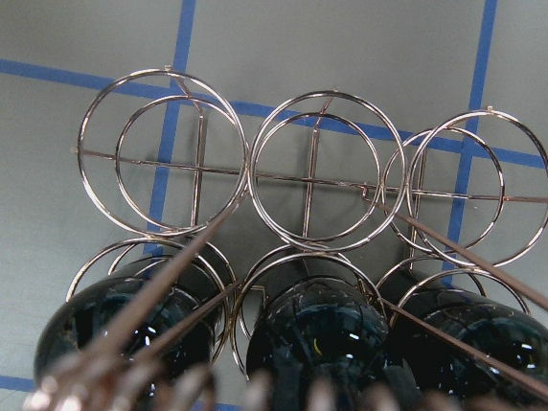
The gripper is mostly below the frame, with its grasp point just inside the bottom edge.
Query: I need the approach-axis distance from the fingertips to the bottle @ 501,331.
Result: Roughly 5.2 cm ahead of the tips.
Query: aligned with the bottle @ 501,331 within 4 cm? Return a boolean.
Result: false
